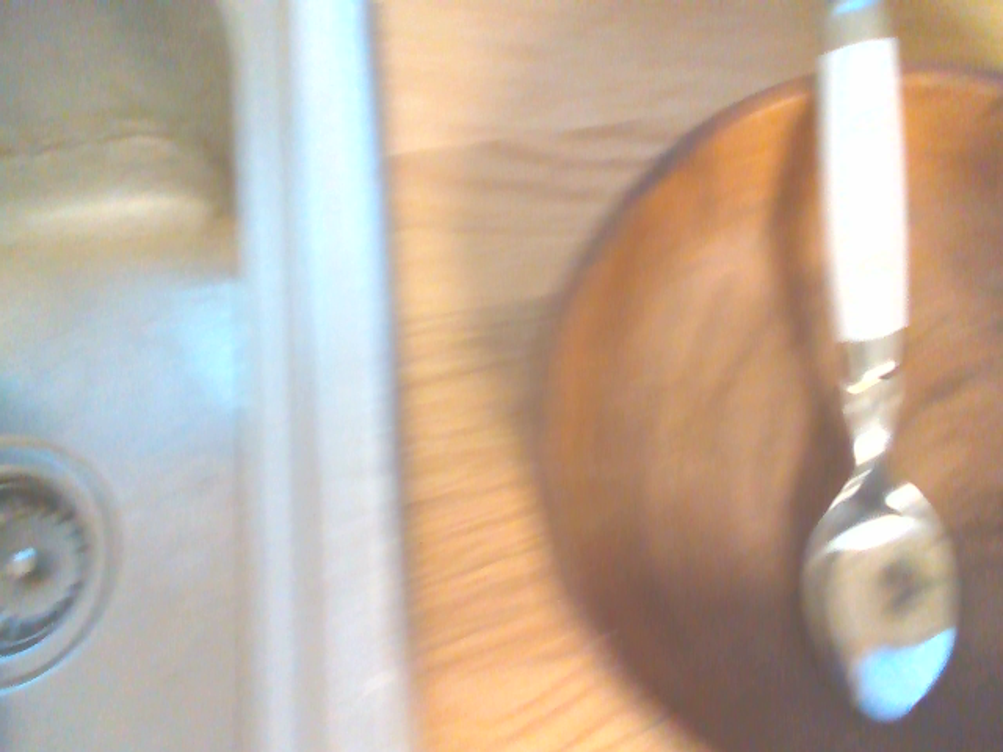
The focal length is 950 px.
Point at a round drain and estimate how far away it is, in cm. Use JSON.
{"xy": [54, 517], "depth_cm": 46.2}
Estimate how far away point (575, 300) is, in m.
0.242
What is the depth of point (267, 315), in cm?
28.3
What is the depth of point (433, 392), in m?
0.284
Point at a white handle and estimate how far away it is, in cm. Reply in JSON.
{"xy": [862, 144], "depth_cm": 23.5}
